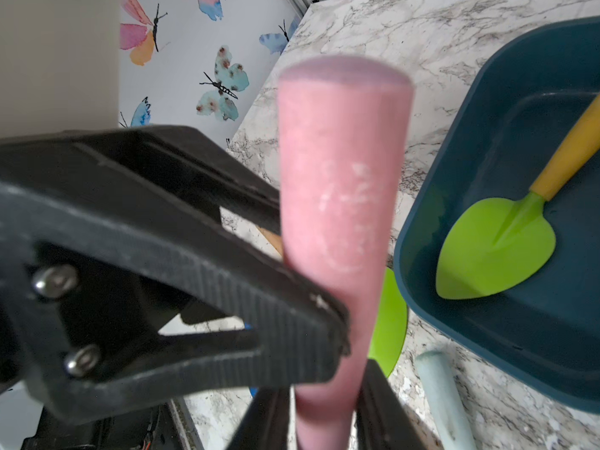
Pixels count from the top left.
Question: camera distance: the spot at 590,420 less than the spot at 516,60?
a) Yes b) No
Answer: a

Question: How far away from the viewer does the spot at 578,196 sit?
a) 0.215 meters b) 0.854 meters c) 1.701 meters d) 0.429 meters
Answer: a

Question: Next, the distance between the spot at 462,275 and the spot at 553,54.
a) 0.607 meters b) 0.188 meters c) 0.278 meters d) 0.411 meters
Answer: b

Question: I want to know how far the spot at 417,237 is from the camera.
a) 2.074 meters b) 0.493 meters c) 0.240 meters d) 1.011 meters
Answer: c

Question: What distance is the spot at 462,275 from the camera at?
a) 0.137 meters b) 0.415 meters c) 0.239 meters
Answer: c

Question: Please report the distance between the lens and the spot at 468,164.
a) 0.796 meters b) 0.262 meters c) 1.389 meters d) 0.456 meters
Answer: b

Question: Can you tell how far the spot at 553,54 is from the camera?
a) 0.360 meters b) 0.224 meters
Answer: b

